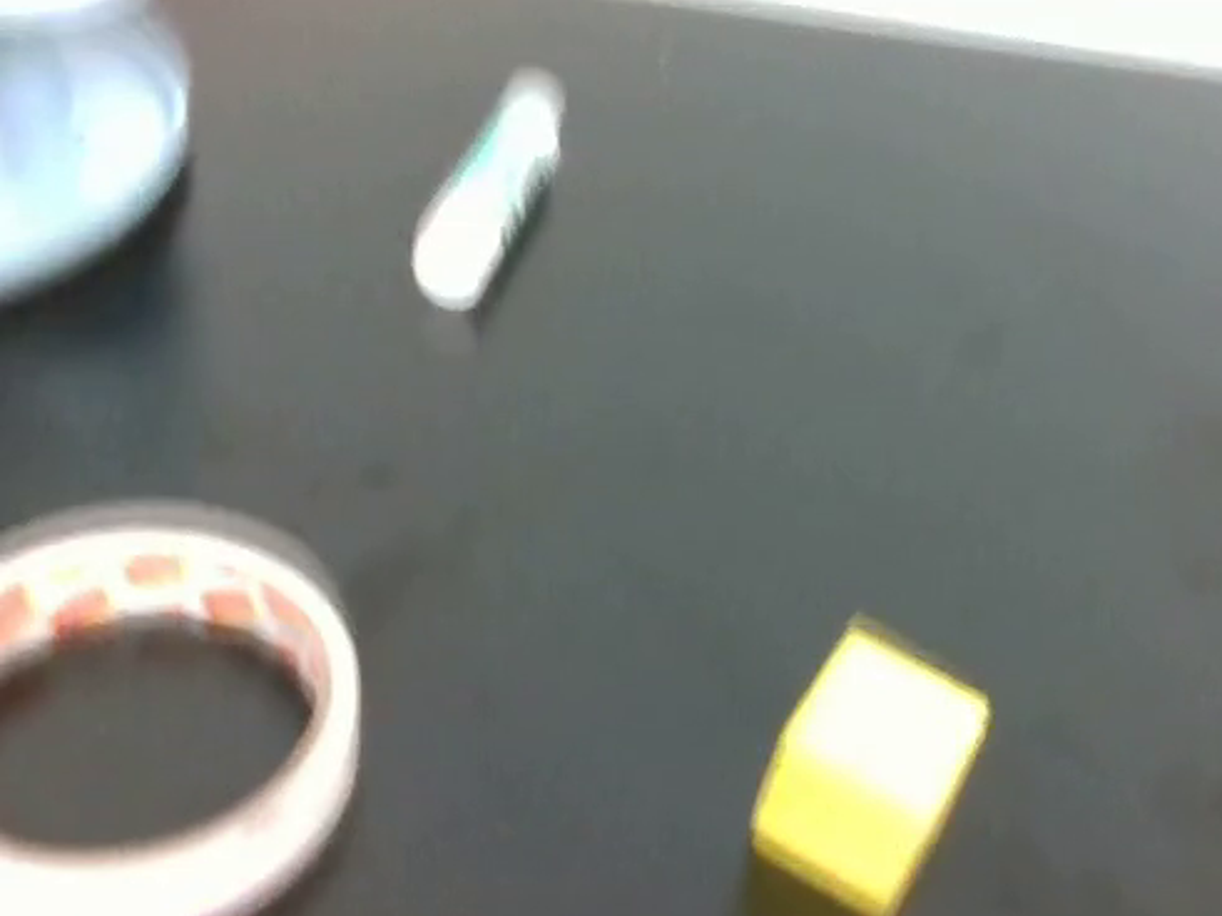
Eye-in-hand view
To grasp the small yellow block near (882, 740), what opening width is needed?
1.6 in
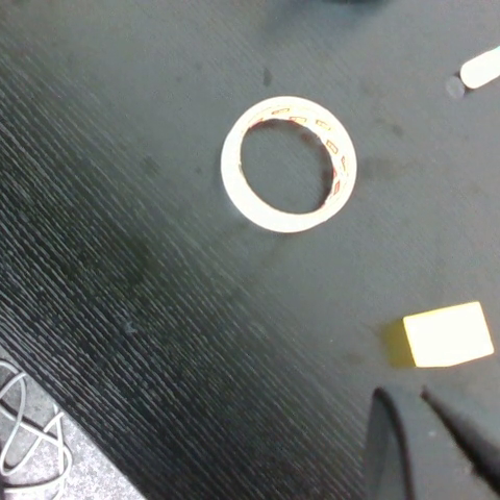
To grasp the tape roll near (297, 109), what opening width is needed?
3.9 in
